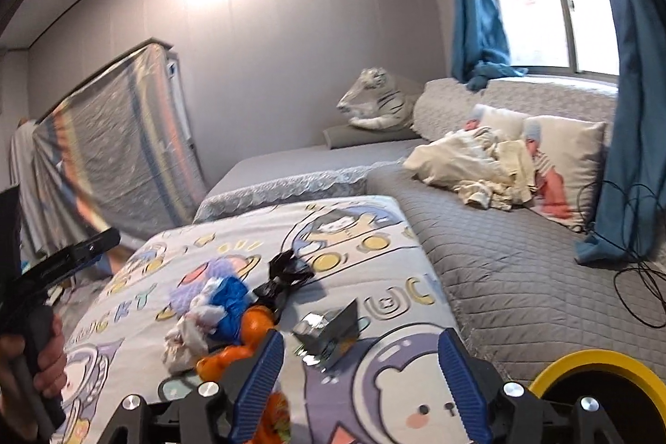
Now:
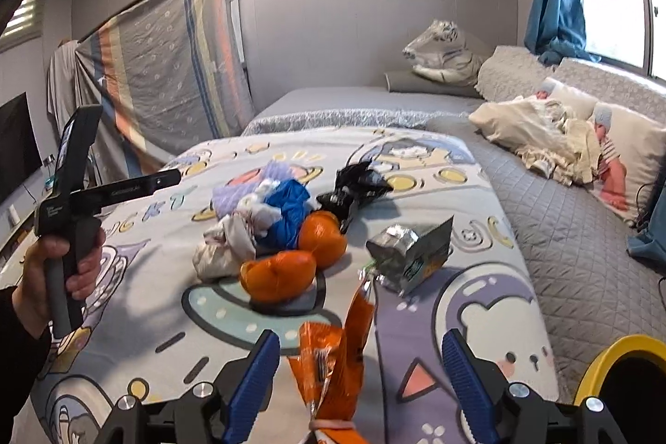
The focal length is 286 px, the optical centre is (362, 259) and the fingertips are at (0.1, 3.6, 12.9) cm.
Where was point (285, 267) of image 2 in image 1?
[229, 361]
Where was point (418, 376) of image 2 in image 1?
[340, 436]
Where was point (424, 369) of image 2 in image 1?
[344, 430]
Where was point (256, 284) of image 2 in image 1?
[210, 376]
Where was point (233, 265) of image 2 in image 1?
[193, 361]
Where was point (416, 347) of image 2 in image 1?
[338, 413]
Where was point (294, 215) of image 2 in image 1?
[236, 310]
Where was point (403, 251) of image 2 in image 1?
[316, 337]
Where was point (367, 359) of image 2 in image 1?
[298, 426]
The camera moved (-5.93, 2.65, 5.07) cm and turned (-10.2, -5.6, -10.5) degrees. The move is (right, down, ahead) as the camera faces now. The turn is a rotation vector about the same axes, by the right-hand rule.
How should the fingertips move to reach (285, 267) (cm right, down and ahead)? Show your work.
In image 1: (229, 361)
Lens distortion: too large to triangulate
Depth by eye ≈ 22.6 cm
Right of the camera = (x - centre x) * depth / focal length = (285 - 362) * 22.6 / 286 = -6.1 cm
Down from the camera = (y - centre y) * depth / focal length = (267 - 259) * 22.6 / 286 = 0.6 cm
From the fingertips = (right, down, depth) - fingertips = (-6.1, 0.6, 22.6) - (0.1, 3.6, 12.9) = (-6.2, -3.0, 9.7) cm
Between the fingers? no
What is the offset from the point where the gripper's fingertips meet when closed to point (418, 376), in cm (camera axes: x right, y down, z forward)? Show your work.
In image 1: (340, 436)
Lens distortion: too large to triangulate
Depth by eye ≈ 18.3 cm
Right of the camera ≈ 3.9 cm
Down from the camera ≈ 8.1 cm
From the fingertips = (right, down, depth) - fingertips = (3.9, 8.1, 18.3) - (0.1, 3.6, 12.9) = (3.8, 4.5, 5.4) cm
Between the fingers? no
